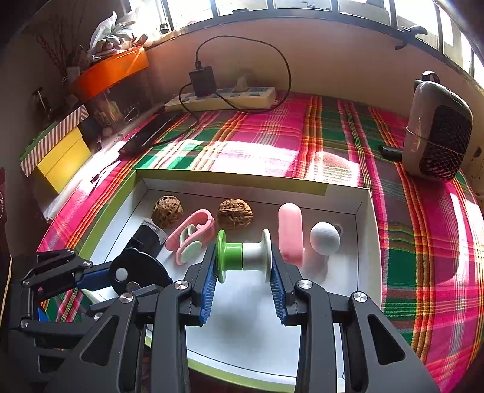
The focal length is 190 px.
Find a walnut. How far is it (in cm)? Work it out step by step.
Location: (234, 213)
Edges: (217, 217), (251, 209)
Size in pixels = √((251 − 217)² + (217 − 209)²) = 35 px
Real size ≈ 2.8 cm
Distance from the camera = focal length × real size / size in pixels = 190 × 2.8 / 35 = 15.2 cm
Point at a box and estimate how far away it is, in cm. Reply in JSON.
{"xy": [242, 345], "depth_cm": 10.1}
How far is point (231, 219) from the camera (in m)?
0.146
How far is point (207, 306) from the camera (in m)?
0.075
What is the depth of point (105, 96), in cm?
33.2
